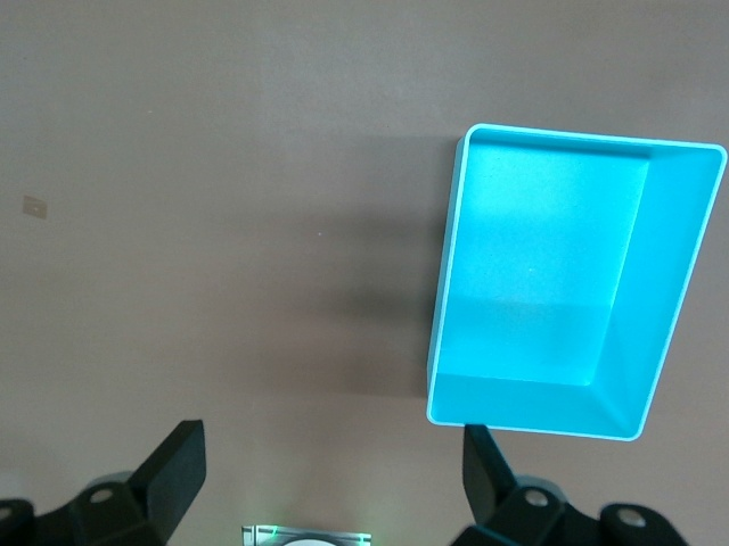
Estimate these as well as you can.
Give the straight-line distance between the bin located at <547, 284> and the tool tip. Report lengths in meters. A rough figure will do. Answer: 0.45
